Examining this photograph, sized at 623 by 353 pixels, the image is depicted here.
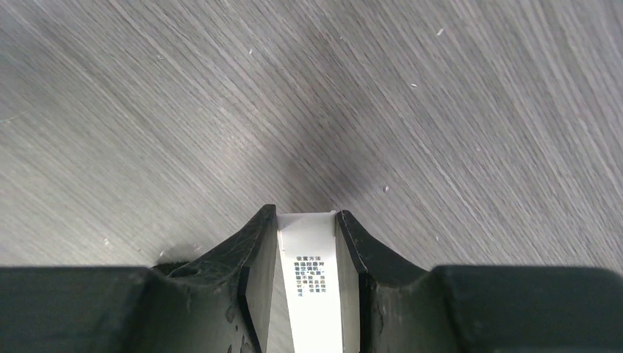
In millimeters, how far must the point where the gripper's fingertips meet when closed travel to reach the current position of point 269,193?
32

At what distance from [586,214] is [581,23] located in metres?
0.10

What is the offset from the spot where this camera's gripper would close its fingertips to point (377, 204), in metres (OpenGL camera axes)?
(0.038, 0.002, -0.025)

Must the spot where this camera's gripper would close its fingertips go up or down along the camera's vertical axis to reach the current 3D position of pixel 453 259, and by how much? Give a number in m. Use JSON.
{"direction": "down", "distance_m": 0.032}

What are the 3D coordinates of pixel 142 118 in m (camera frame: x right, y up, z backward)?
(-0.085, 0.030, -0.158)

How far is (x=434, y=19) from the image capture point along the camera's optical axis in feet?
0.46

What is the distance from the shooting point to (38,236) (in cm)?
18.5

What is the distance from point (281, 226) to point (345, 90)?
7.1cm

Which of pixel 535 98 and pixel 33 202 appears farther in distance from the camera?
pixel 33 202

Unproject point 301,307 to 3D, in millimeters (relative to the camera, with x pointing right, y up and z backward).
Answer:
(-6, -69, -168)

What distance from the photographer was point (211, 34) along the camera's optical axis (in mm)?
143

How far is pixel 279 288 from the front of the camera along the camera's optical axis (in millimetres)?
198

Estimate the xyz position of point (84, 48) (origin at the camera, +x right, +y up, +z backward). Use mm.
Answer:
(-106, 60, -145)

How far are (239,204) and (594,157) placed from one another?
189 mm

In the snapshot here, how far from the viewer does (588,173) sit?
0.17 metres

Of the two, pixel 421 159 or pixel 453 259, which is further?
pixel 453 259

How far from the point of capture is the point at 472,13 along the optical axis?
5.44 inches

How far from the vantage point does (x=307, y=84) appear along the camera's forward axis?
0.494ft

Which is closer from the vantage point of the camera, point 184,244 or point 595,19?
point 595,19

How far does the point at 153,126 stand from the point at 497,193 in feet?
0.60

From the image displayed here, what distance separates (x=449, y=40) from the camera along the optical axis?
14.2cm

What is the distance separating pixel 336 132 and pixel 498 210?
10.1 cm

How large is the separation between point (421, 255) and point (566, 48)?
4.91 inches

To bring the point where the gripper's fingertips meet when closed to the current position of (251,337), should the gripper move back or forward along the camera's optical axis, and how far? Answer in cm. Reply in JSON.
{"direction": "back", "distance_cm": 7.6}

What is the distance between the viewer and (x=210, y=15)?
14.0 cm
